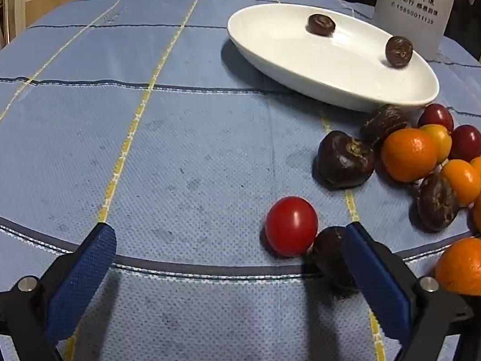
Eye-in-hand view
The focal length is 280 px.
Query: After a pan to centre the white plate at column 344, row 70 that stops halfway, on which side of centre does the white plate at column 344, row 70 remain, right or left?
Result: right
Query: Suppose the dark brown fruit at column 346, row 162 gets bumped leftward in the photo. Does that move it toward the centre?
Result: yes
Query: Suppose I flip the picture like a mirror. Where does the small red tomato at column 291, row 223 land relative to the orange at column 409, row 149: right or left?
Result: right
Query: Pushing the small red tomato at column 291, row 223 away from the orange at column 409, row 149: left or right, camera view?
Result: left
